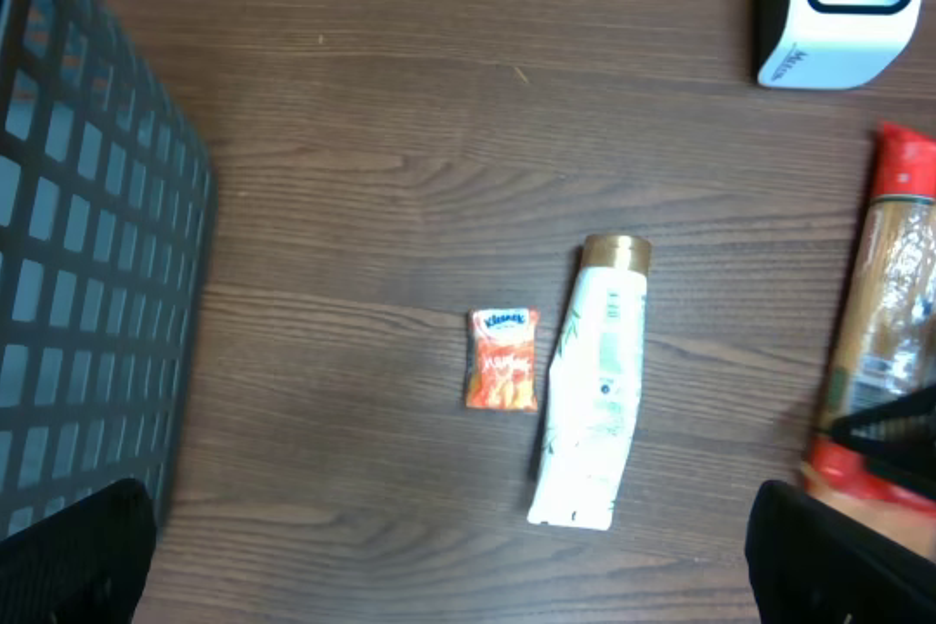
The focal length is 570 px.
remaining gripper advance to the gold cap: 31.8 centimeters
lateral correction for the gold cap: right
